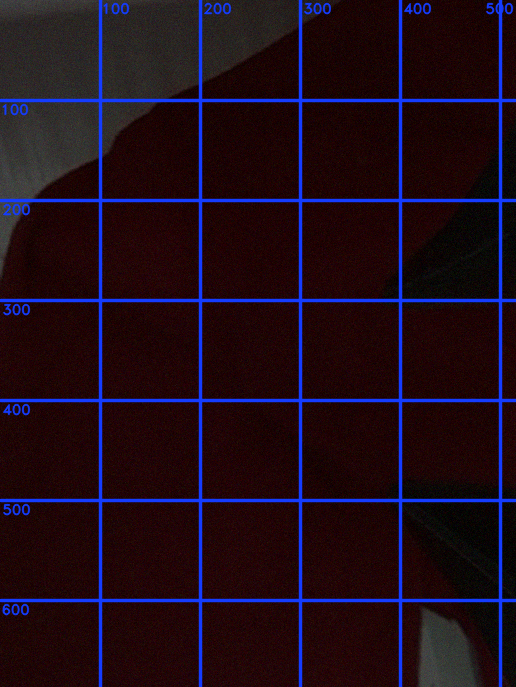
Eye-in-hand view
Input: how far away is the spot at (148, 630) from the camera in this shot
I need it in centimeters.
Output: 22.5 centimeters
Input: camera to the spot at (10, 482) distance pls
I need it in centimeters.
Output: 21.7 centimeters
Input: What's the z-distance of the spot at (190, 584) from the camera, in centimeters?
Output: 22.6 centimeters
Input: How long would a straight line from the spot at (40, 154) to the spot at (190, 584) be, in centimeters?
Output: 12.6 centimeters
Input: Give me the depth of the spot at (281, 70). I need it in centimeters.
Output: 21.6 centimeters
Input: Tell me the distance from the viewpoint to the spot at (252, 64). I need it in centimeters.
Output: 21.4 centimeters
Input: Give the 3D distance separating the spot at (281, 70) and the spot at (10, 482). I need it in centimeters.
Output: 13.4 centimeters
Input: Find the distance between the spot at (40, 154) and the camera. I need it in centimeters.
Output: 21.1 centimeters
